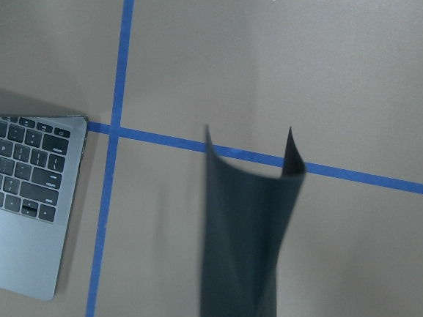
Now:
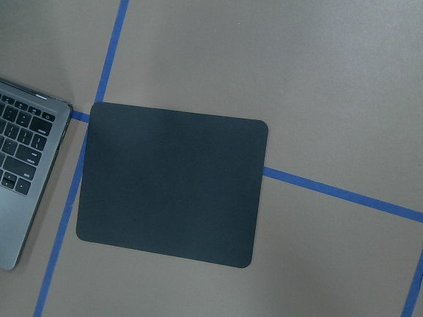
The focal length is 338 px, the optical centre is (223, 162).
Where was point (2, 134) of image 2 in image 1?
[11, 157]
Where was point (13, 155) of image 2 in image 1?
[29, 180]
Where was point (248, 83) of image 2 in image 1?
[290, 71]
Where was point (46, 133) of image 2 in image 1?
[63, 152]
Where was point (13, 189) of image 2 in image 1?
[36, 218]
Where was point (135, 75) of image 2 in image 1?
[157, 74]
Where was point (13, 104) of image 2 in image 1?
[17, 122]
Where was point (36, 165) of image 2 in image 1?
[58, 189]
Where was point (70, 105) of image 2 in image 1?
[86, 118]
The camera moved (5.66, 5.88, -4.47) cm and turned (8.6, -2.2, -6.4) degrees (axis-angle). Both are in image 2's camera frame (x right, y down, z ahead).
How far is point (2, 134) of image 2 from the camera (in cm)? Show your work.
Match in image 1: (11, 157)
Lens distortion: small
Without the rotation = (11, 157) rotated by (-8.6, 2.2, 6.4) degrees = (27, 185)
Disparity in y = 185 - 134 = 51 px
Pixels from centre = 185 - 162 = 23 px
Depth = (focal length * move down - pixels from centre * move ahead) / disparity = (338 * 5.88 - 23 * (-4.47)) / 51 = (1987.44 - (-102.81)) / 51 = 2090.25 / 51 = 41.0 cm
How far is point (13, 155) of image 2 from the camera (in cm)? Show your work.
Match in image 1: (29, 180)
Lens distortion: small
Without the rotation = (29, 180) rotated by (-8.6, 2.2, 6.4) degrees = (40, 210)
Disparity in y = 210 - 155 = 55 px
Pixels from centre = 210 - 162 = 48 px
Depth = (focal length * move down - pixels from centre * move ahead) / disparity = (338 * 5.88 - 48 * (-4.47)) / 55 = (1987.44 - (-214.56)) / 55 = 2202 / 55 = 40.0 cm
